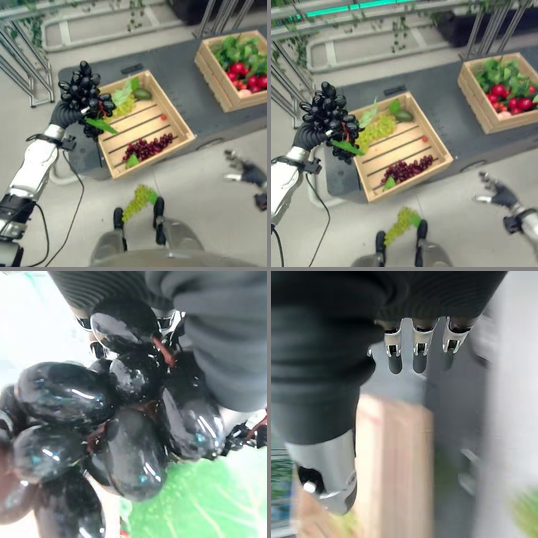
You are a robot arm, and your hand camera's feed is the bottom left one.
### Find the distance between pixel [69, 393] and pixel [68, 515].
[1] 4.3 centimetres
[2] 9.2 centimetres
[3] 2.0 centimetres
[1]

### What's the camera depth reading for pixel [6, 449]?
[1] 15.9 centimetres
[2] 10.4 centimetres
[3] 4.4 centimetres
[4] 6.7 centimetres
[4]

### need distance pixel [50, 440] to pixel [202, 379]
[1] 6.1 centimetres
[2] 10.1 centimetres
[3] 16.7 centimetres
[1]

### how far apart pixel [6, 449] and pixel [214, 379]
[1] 4.9 centimetres
[2] 1.9 centimetres
[3] 7.9 centimetres
[4] 3.0 centimetres
[3]

### Estimate the distance from the camera to pixel [214, 379].
[1] 6.0 centimetres
[2] 8.5 centimetres
[3] 12.0 centimetres
[1]

### pixel [50, 440] further than 4 centimetres from cam
[1] Yes
[2] No
[1]

### What's the depth to pixel [22, 522]?
[1] 12.5 centimetres
[2] 8.0 centimetres
[2]

